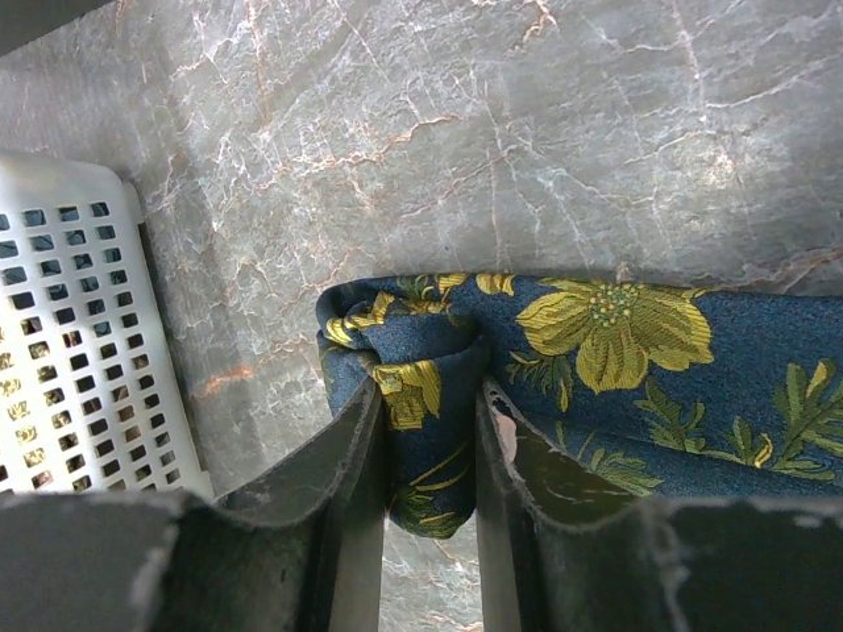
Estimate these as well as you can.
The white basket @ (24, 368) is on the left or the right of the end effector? left
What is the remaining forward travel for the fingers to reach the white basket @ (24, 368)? 4.8 cm
